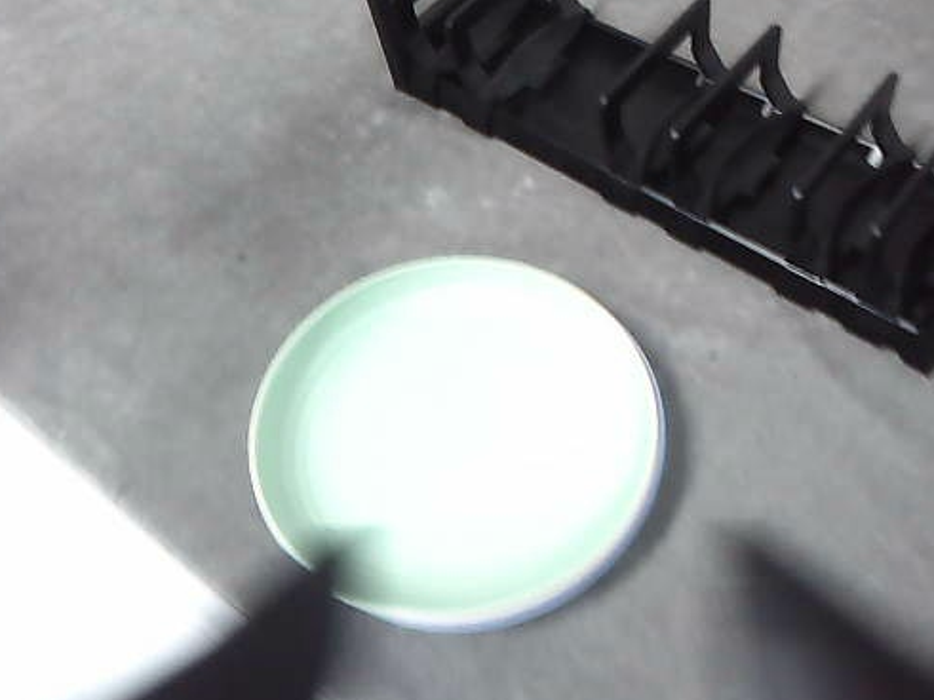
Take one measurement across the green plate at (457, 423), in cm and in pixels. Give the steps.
Real size ≈ 20.5 cm
Edge pixels: (311, 316), (607, 566)
Size in pixels = sqrt((607 - 311)^2 + (566 - 316)^2) = 387 px
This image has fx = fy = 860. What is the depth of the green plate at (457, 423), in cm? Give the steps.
Distance = focal length * real size / size in pixels = 860 * 20.5 / 387 = 45.6 cm
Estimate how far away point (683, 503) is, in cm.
43.2
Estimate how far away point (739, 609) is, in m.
0.106
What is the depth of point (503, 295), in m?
0.486
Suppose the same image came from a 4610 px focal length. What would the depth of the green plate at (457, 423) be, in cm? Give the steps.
Distance = focal length * real size / size in pixels = 4610 * 20.5 / 387 = 244.2 cm
